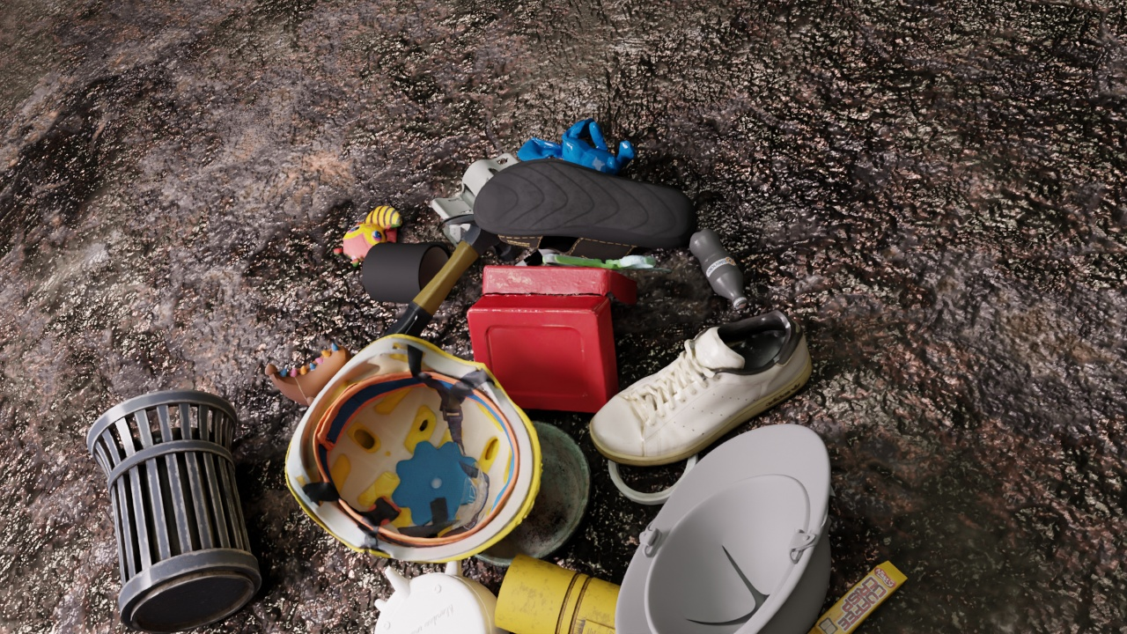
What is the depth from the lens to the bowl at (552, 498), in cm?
85.0
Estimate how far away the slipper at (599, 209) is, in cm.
98.0
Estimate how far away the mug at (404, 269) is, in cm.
105.5
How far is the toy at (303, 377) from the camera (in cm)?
100.1
